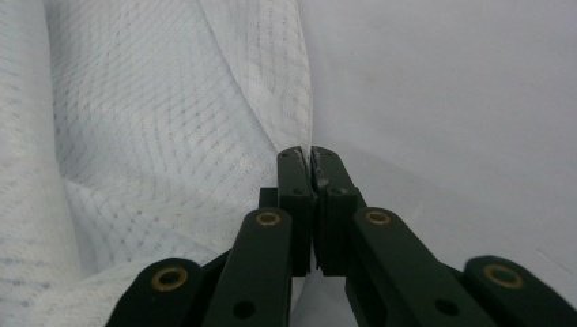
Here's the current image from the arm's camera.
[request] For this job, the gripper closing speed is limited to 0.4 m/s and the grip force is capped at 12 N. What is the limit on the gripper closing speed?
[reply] The gripper closing speed is limited to 0.4 m/s.
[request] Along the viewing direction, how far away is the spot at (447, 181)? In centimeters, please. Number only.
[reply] 10.7
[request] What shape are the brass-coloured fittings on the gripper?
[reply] Round, like rings
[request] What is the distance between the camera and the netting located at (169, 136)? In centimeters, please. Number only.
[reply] 12.0
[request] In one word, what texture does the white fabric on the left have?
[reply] Mesh
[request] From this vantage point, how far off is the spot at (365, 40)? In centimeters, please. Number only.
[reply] 13.4
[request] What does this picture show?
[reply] A black two-fingered gripper with its tips close together at the edge of a white, finely patterned fabric on a pale, plain surface.
